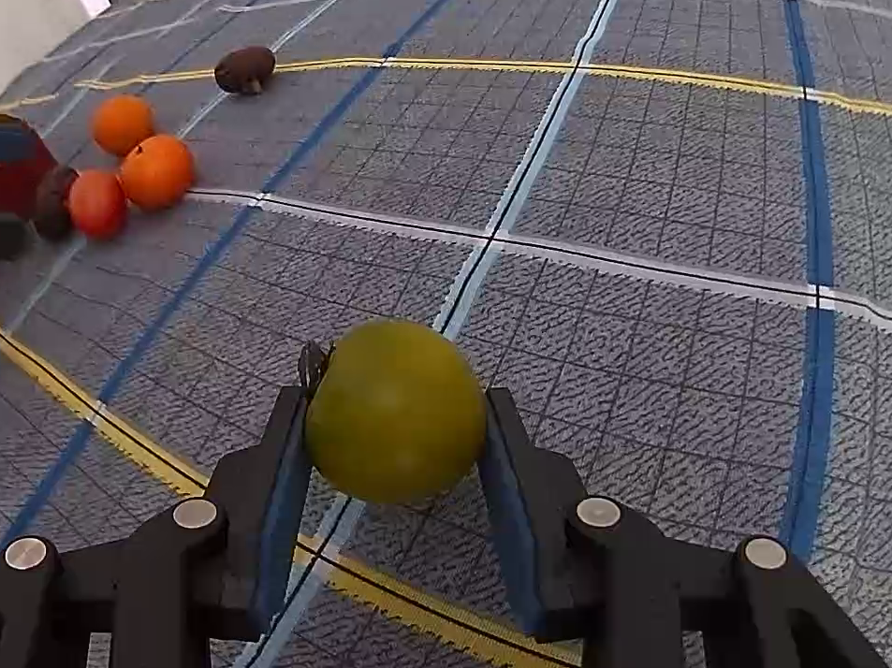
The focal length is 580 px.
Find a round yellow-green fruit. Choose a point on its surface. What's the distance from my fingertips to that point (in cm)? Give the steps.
Where the fingertips would meet: at (396, 413), depth ≈ 12.9 cm
Round yellow-green fruit: at (398, 403), depth ≈ 9.7 cm
Ahead = object depth - fingertip depth = 9.7 - 12.9 = -3.2 cm
Right of the fingertips ≈ 0.0 cm
Down from the fingertips ≈ -1.1 cm
Total distance = √(ahead² + right² + down²) = √((-3.2)² + 0.0² + (-1.1)²) = 3.4 cm
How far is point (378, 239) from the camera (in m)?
0.200
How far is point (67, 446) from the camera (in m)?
0.173
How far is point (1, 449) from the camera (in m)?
0.179
